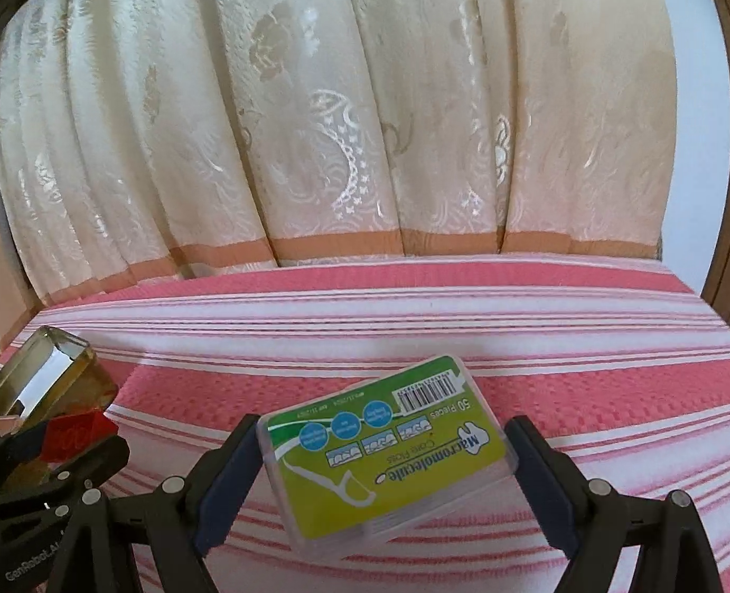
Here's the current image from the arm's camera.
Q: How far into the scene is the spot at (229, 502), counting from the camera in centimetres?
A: ~7.2 centimeters
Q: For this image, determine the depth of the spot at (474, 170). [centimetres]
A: ~30.8 centimeters
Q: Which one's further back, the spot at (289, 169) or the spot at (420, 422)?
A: The spot at (289, 169)
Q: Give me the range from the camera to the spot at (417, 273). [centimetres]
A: ~32.7 centimeters
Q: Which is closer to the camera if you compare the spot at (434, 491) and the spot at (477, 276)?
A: The spot at (434, 491)
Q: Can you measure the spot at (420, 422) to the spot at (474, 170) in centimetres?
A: ~28.9 centimeters
